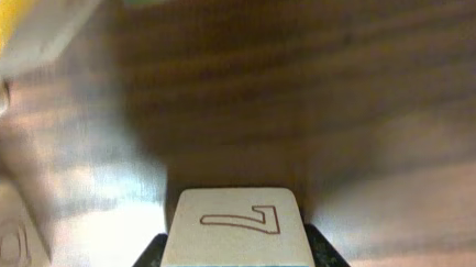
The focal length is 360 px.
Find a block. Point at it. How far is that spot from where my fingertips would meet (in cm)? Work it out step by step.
Where the fingertips would meet: at (225, 261), depth ≈ 9.5 cm
Block: at (238, 265), depth ≈ 7.0 cm
Forward = object depth - fingertip depth = 7.0 - 9.5 = -2.5 cm
Right of the fingertips ≈ 0.3 cm
Down from the fingertips ≈ -0.8 cm
Distance = √(forward² + right² + down²) = √((-2.5)² + 0.3² + (-0.8)²) = 2.6 cm
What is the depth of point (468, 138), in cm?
9.0
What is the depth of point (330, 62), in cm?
8.4
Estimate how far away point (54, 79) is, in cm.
8.6
